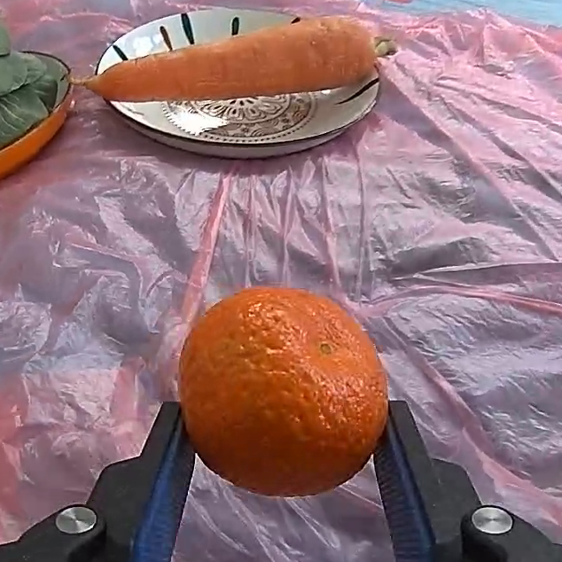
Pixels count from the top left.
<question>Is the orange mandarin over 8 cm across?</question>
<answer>nope</answer>
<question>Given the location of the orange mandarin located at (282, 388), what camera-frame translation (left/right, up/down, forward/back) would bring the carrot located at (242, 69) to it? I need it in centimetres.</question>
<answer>right 2.3 cm, down 14.7 cm, back 21.4 cm</answer>
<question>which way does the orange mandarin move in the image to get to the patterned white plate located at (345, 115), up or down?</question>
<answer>up</answer>
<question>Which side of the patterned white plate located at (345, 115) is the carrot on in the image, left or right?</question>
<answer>left</answer>
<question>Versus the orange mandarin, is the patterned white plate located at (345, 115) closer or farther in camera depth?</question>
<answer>farther</answer>
